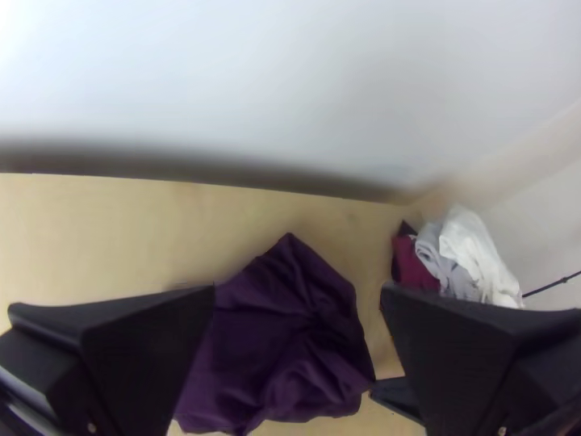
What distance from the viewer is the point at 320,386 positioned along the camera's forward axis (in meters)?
0.274

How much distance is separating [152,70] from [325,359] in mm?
422

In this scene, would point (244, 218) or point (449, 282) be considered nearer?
point (244, 218)

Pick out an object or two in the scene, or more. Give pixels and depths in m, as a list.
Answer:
- dark cloth (275, 340): 0.286 m

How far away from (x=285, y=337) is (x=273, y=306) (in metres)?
0.038

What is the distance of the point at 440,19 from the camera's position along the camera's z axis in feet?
0.950

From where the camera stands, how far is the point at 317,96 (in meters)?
0.426

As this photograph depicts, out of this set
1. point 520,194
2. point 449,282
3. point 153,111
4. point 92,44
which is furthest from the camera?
point 520,194

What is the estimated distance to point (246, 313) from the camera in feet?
0.948

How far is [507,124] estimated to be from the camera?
1.953 feet

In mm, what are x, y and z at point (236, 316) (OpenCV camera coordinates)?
(-58, 105, 281)

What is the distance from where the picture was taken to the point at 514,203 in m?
1.346

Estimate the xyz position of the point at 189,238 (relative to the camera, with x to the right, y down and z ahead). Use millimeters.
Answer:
(-128, 26, 335)

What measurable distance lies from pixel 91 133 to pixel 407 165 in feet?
2.466

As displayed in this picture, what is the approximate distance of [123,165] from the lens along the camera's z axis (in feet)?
1.469

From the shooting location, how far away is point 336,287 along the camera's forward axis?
35.5cm

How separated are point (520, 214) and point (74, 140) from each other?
2044mm

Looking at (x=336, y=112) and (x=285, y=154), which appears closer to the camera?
(x=336, y=112)
